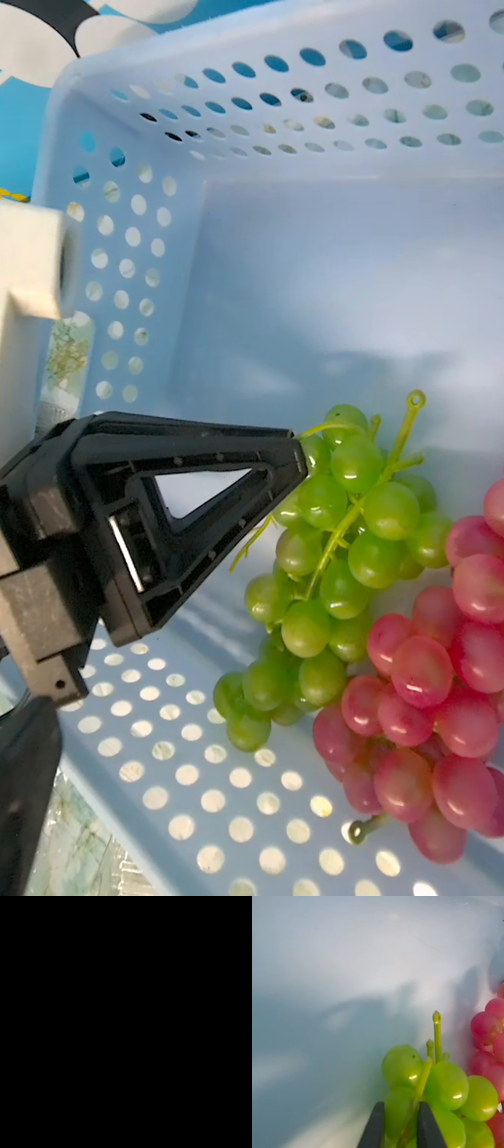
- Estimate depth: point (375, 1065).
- It's 0.126 m away.
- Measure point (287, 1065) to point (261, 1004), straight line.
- 0.024 m or so.
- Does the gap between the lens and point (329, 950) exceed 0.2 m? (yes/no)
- No.
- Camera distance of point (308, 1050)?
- Close to 0.107 m.
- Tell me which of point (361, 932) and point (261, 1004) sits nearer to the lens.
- Point (261, 1004), by the look of it.
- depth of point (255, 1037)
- That's 0.095 m.
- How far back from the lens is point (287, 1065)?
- That's 0.103 m.
